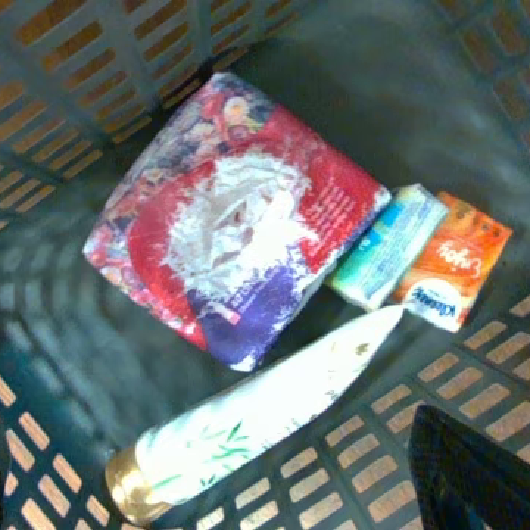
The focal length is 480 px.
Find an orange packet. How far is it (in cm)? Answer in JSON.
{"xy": [437, 289], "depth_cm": 29.5}
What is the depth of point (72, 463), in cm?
33.2
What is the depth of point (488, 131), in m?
0.309
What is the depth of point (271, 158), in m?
0.253
